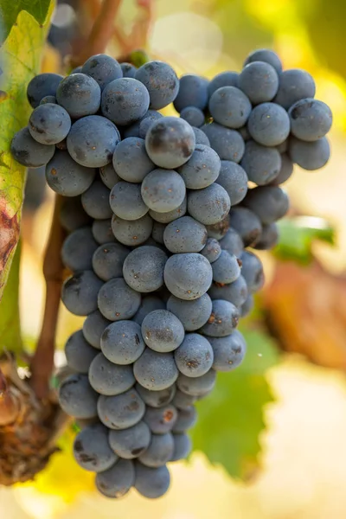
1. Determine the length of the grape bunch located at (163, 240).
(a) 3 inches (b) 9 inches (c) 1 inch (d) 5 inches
d
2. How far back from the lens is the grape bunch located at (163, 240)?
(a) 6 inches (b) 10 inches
b
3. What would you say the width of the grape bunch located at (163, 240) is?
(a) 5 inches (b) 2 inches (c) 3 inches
c
